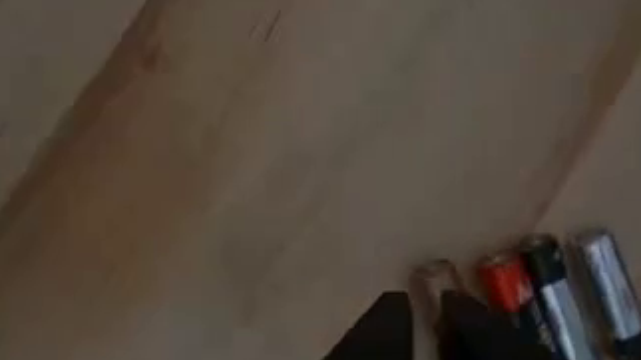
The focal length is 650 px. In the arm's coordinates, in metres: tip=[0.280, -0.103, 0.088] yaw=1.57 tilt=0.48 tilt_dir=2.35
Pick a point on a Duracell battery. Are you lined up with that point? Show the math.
Duracell battery: at (504, 275)
Spot straight below the gripper: (292, 270)
Offset right in the image ≈ 0.066 m
Offset up in the image ≈ -0.002 m
Image right, in the arm's axes = (cos(yaw), sin(yaw)) = (cos(1.57), sin(1.57)) = (0.001, 1.000)
Image up, in the arm's axes = (-sin(yaw), cos(yaw)) = (-1.000, 0.001)
Move = offset right × image right + offset up × image up = 0.066 × (0.001, 1.000) + (-0.002) × (-1.000, 0.001) = (0.002, 0.066) m
New position = tip + move = (0.280, -0.103) + (0.002, 0.066) = (0.282, -0.037) m
Distance to move = √(0.002² + 0.066²) = 0.066 m
Lined up (within 0.02 m)? 0.066 ≥ 0.02, so no
